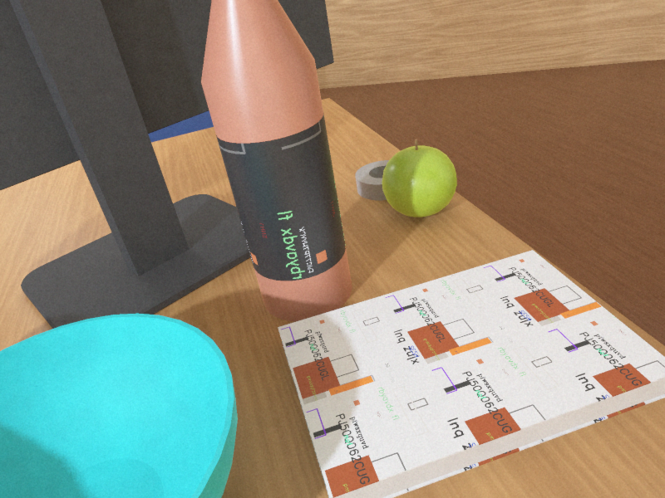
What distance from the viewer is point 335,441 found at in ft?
0.949

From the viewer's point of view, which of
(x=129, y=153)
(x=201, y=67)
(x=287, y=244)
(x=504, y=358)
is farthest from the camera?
(x=201, y=67)

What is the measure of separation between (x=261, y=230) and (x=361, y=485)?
0.600 feet

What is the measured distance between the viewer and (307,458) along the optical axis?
1.001 ft

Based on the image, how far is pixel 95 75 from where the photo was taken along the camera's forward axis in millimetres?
409

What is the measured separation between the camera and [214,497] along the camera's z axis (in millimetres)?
230

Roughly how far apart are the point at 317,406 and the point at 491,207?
168.7 cm

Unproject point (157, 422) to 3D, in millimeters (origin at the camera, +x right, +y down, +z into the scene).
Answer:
(-110, 109, 329)

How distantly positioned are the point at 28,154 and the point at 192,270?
0.531 ft

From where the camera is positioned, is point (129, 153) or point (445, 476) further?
point (129, 153)

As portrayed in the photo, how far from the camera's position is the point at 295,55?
0.321m

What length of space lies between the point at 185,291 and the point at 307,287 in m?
0.131

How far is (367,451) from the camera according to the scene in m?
0.281

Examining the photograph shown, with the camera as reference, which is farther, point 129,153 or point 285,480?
point 129,153

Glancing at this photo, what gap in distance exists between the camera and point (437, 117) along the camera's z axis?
2.734 metres

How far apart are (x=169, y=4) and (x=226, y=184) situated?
24.4 cm

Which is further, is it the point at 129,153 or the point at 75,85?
the point at 129,153

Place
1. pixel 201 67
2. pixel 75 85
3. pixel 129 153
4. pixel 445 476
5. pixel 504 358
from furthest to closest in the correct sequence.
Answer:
pixel 201 67
pixel 129 153
pixel 75 85
pixel 504 358
pixel 445 476

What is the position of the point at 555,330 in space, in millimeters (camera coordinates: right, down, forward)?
(143, 53, 335)

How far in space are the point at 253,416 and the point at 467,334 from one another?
0.150m

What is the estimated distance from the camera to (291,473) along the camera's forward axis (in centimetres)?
29.9

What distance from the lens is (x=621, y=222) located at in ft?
5.491

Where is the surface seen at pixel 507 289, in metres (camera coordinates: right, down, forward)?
(0.126, 0.029, 0.377)
